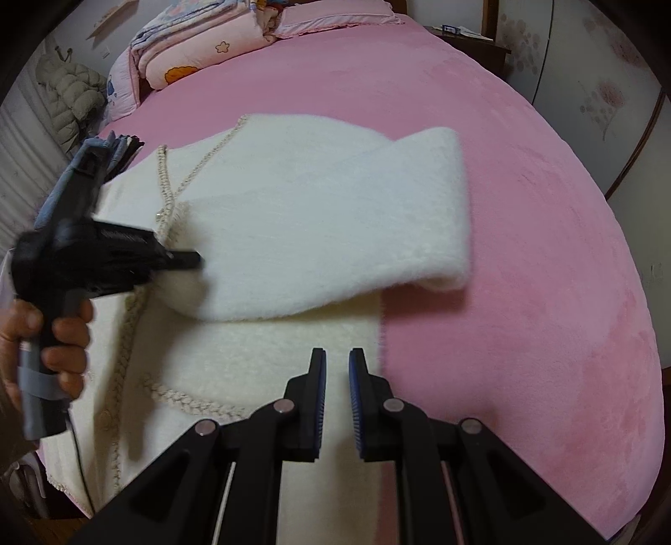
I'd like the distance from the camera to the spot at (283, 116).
Its depth is about 33.3 cm.
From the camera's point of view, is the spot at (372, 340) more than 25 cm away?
No.
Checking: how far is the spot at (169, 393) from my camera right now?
Maybe 17.2 cm.
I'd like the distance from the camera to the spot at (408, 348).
Depth: 17.4 cm.
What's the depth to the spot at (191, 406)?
Roughly 16.6 cm from the viewpoint.
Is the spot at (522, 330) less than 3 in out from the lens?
No.
